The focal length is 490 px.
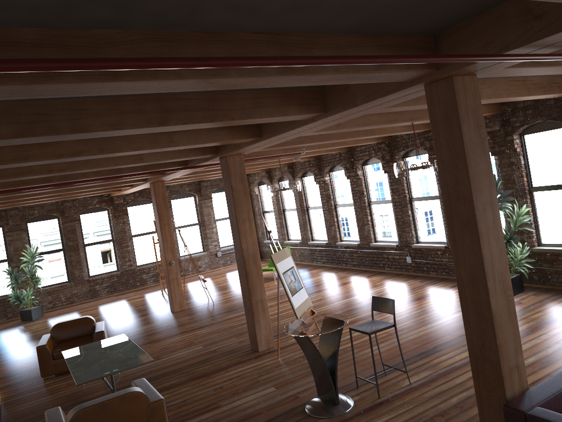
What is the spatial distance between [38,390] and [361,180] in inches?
326

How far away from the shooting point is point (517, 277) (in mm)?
8313

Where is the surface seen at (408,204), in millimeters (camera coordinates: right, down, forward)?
(2904, 357, 11113)

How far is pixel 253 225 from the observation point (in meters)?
7.66

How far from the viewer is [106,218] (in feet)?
51.1

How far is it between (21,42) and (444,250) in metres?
9.50

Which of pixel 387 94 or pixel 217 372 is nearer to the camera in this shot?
pixel 387 94

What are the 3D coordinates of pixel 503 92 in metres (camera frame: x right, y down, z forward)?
(2.90, -1.25, 6.33)

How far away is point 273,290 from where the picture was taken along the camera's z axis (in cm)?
1201

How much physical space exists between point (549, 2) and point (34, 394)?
26.6ft

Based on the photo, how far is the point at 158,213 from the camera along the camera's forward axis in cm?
1137

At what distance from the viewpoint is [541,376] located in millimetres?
5224

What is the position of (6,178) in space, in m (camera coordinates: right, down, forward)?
(-3.41, -0.12, 6.05)

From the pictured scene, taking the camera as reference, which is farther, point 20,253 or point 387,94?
point 20,253

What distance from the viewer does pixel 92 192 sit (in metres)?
12.1

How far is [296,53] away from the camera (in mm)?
3025

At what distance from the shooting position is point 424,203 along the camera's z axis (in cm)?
1079

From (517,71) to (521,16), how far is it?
1.37 meters

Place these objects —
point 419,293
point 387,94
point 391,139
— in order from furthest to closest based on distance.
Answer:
point 391,139 → point 419,293 → point 387,94

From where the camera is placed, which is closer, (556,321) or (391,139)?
(556,321)

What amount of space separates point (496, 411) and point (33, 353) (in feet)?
29.9

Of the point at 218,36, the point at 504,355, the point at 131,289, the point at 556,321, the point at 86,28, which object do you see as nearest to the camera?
the point at 86,28

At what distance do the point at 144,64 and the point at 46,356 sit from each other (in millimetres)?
7595
